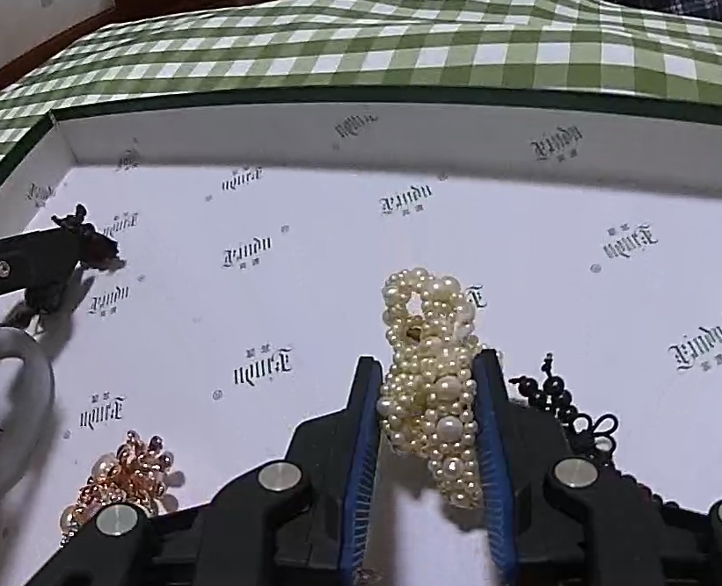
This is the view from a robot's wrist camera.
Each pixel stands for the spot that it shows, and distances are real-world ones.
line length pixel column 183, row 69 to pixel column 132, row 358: 8.1 inches
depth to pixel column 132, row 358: 6.7 inches
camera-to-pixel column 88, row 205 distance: 9.3 inches
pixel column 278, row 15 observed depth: 12.6 inches
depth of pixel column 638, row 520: 2.5 inches
